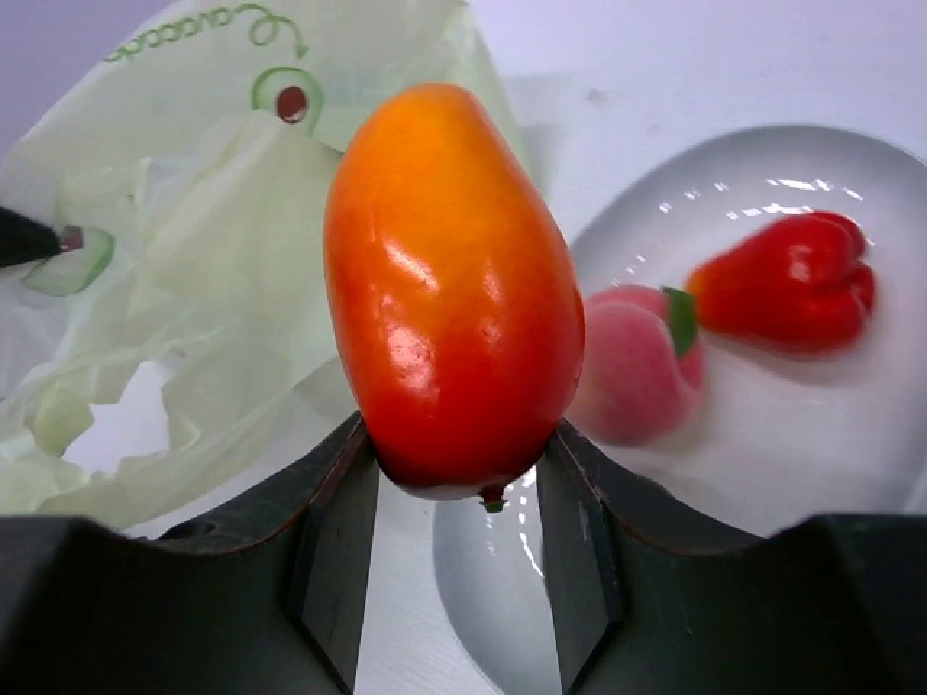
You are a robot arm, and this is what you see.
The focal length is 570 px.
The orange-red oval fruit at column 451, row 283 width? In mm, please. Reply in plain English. The orange-red oval fruit at column 451, row 283 measures 54 mm across.
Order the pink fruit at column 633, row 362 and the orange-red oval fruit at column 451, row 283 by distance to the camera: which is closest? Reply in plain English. Between the orange-red oval fruit at column 451, row 283 and the pink fruit at column 633, row 362, the nearer to the camera turns out to be the orange-red oval fruit.
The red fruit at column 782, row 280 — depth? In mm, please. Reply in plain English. Looking through the camera, the red fruit at column 782, row 280 is about 232 mm away.
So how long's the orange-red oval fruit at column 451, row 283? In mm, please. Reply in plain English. Tip to tip, the orange-red oval fruit at column 451, row 283 measures about 95 mm.
